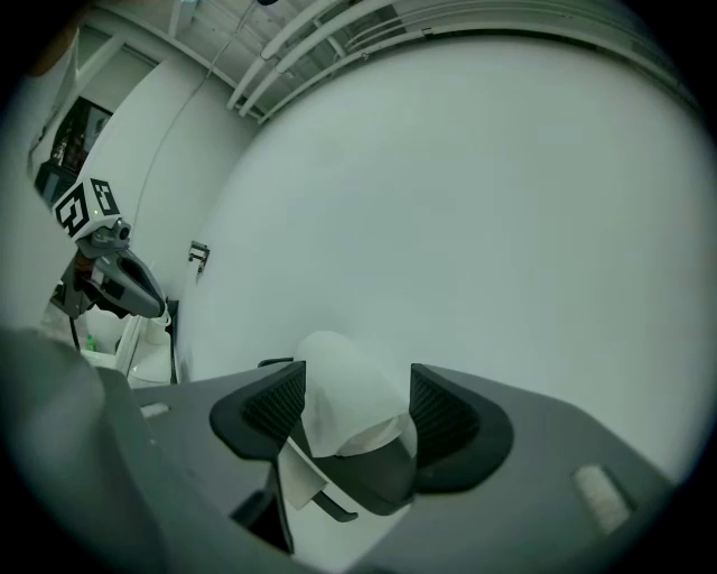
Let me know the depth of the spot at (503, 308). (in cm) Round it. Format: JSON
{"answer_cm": 11}
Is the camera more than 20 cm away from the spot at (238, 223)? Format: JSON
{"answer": true}
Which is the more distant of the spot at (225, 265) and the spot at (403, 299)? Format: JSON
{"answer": "spot at (225, 265)"}
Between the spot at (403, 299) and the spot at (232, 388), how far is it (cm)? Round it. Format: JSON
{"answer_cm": 14}
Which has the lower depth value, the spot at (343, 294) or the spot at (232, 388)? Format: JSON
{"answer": "spot at (232, 388)"}
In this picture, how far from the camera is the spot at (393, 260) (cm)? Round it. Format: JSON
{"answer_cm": 17}
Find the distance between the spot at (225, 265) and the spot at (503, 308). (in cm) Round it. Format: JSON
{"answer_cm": 66}
